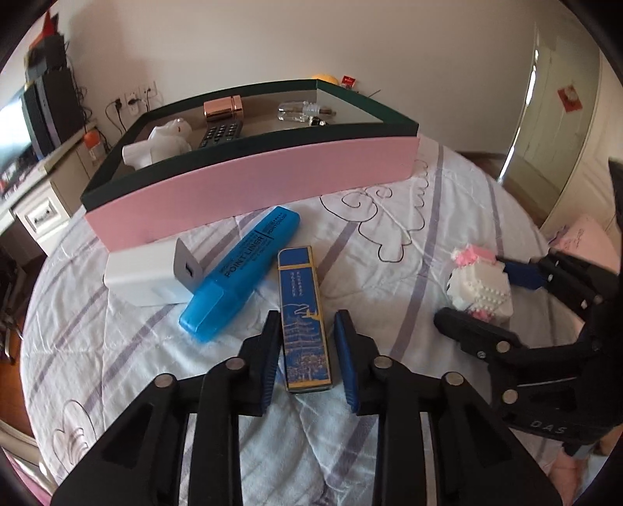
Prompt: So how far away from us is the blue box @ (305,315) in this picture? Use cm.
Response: 10.7 cm

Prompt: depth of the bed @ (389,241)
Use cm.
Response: 15.5 cm

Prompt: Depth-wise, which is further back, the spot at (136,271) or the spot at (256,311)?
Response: the spot at (256,311)

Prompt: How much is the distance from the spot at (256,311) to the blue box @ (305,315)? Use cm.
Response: 3.1 cm

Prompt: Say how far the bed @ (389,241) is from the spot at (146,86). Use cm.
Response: 128.9 cm

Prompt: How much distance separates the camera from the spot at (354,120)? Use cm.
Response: 25.7 cm

